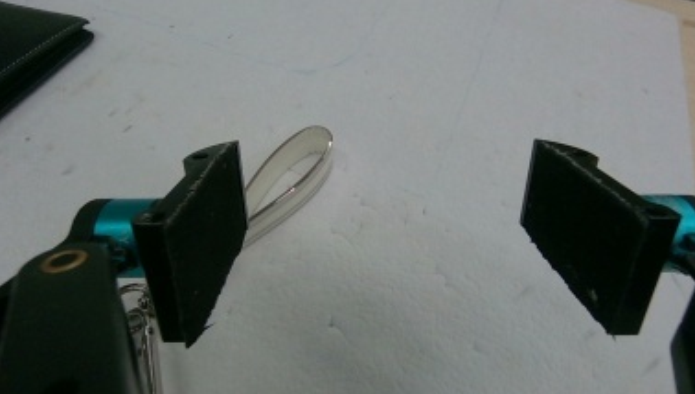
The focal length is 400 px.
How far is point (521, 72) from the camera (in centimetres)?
24.0

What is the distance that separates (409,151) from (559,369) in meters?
0.11

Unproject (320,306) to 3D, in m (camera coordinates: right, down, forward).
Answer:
(-0.010, 0.041, 0.151)

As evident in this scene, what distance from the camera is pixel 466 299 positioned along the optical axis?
15.5 cm

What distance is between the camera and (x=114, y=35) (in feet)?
0.78

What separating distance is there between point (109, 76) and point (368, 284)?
0.596 ft

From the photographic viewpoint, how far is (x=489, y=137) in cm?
20.6

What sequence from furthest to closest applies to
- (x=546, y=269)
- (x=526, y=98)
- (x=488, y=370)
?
(x=526, y=98) → (x=546, y=269) → (x=488, y=370)

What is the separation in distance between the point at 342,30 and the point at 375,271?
0.547ft

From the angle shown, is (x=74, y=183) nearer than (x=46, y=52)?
Yes

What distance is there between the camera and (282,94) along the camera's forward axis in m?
0.22

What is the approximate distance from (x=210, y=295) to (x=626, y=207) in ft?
0.27

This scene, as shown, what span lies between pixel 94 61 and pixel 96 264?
0.21m

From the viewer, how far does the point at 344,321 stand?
148 mm

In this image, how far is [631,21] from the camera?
0.28 m

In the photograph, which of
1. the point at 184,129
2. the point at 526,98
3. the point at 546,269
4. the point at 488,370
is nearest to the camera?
the point at 488,370

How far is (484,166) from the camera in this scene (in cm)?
19.5

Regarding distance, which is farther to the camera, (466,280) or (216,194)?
(466,280)

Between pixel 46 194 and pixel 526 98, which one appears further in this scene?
pixel 526 98

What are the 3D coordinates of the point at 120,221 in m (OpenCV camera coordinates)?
(-0.047, 0.005, 0.083)

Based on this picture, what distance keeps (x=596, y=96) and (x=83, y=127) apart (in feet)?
0.92

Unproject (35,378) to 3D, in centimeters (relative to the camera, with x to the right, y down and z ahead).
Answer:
(-3.7, 2.2, 4.9)

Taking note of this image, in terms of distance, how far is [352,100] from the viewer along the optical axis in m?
0.22
